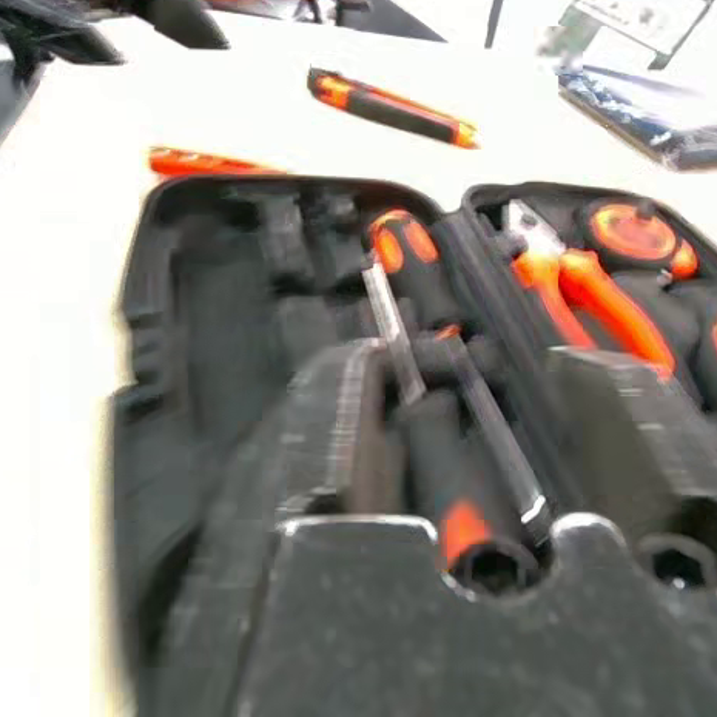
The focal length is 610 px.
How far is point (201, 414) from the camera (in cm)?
20.3
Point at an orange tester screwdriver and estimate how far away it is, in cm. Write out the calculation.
Pixel: (336, 91)
Edges: (307, 80), (477, 141)
Size in the image = sqrt((477 - 307)^2 + (141 - 80)^2) = 181 px
Physical size ≈ 13.2 cm
Distance = focal length * physical size / size in the image = 610 * 13.2 / 181 = 44.5 cm
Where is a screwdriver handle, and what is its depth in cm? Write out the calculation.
Pixel: (406, 250)
Edges: (392, 284), (440, 262)
Size in the image = sqrt((440 - 392)^2 + (284 - 262)^2) = 53 px
Physical size ≈ 2.5 cm
Distance = focal length * physical size / size in the image = 610 * 2.5 / 53 = 28.8 cm
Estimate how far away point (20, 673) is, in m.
0.147
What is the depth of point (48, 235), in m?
0.272
